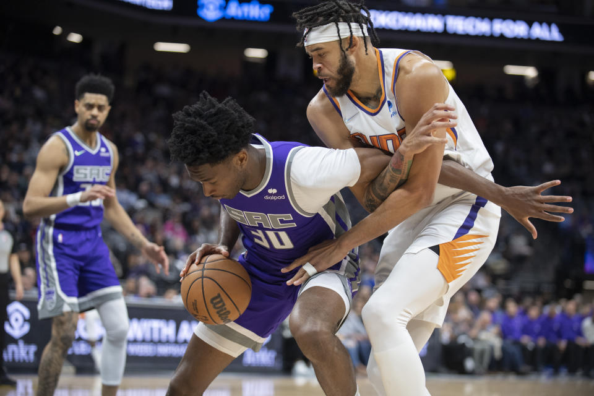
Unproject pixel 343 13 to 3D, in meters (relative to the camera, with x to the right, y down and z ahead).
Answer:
(0.23, -0.92, 3.22)

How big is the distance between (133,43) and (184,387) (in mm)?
17657

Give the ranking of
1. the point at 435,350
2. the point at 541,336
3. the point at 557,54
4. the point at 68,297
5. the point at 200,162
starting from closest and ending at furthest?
1. the point at 200,162
2. the point at 68,297
3. the point at 435,350
4. the point at 541,336
5. the point at 557,54

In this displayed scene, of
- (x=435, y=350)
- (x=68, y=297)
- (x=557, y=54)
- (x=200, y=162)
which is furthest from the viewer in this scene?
(x=557, y=54)

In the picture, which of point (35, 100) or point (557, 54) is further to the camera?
point (557, 54)

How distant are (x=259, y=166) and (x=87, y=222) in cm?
220

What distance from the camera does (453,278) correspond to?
3.12 m

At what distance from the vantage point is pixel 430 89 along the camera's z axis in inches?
120

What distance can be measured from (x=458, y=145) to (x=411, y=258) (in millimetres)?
720

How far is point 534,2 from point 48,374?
20.7m

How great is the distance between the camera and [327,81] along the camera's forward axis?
3279mm

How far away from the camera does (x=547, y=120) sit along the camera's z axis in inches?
809

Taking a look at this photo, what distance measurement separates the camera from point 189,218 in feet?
41.5

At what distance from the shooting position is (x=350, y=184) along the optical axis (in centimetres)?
308

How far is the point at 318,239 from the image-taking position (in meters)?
3.30

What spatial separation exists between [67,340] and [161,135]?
11.8 metres

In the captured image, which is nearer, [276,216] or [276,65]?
[276,216]

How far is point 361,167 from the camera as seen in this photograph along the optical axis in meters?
3.13

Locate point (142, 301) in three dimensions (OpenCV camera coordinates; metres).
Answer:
(-1.99, 1.32, 8.28)

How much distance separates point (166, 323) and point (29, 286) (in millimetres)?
1740

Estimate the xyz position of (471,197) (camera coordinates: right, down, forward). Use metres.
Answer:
(0.90, 0.00, 3.33)

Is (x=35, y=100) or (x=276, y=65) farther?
(x=276, y=65)

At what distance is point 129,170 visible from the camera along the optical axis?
43.2 ft
